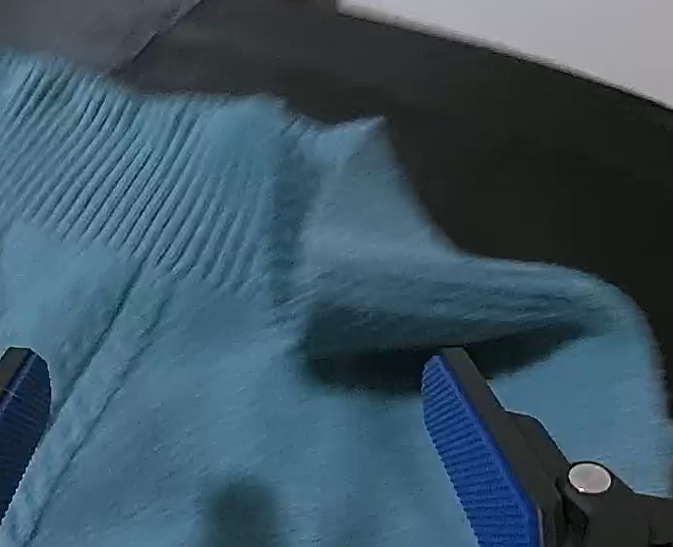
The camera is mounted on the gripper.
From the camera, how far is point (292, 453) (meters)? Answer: 0.168 meters
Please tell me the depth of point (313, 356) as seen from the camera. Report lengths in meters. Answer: 0.187 meters
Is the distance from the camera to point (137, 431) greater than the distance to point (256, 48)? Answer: no
